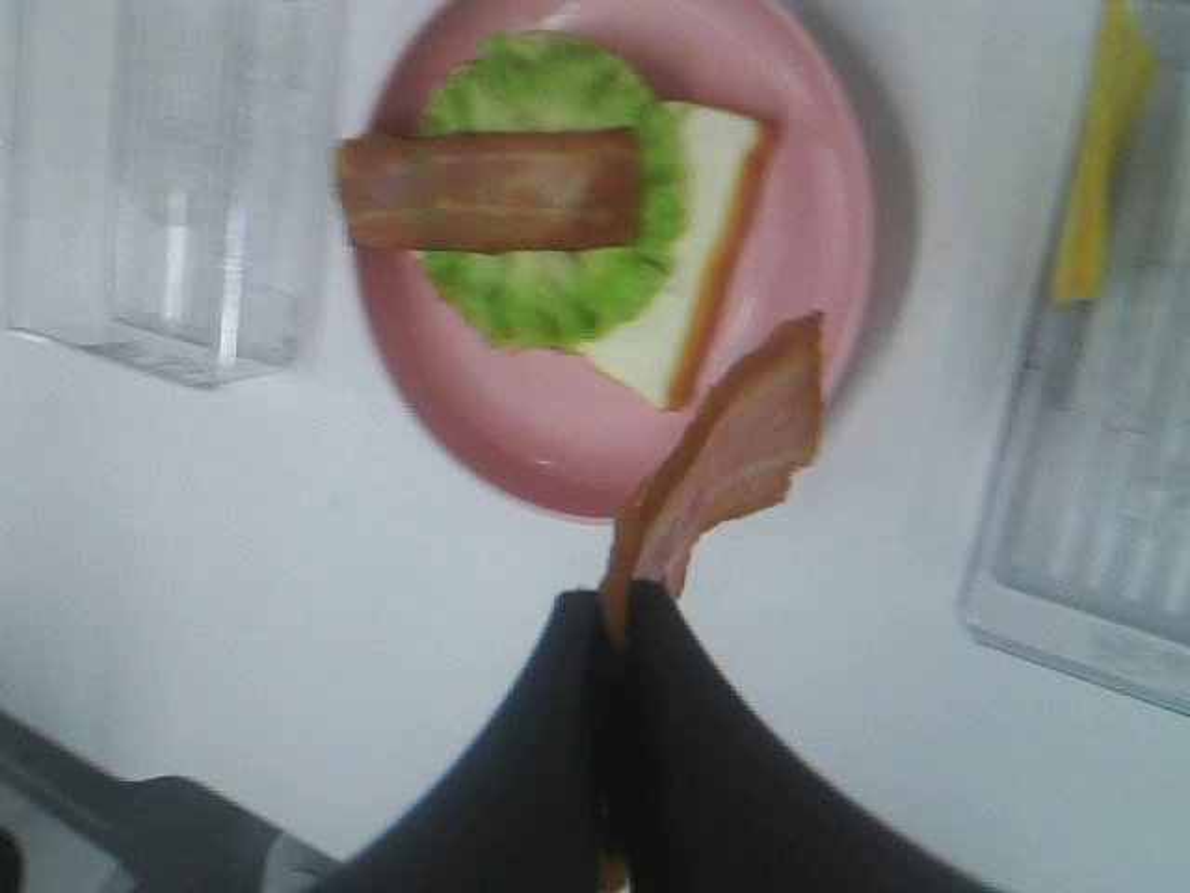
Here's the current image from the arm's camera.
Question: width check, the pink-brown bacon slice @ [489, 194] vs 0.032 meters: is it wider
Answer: Yes

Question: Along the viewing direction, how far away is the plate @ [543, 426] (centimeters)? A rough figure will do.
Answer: 38 centimeters

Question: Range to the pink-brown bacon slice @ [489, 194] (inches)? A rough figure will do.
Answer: 14 inches

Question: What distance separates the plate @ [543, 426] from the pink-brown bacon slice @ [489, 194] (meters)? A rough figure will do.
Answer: 0.09 meters

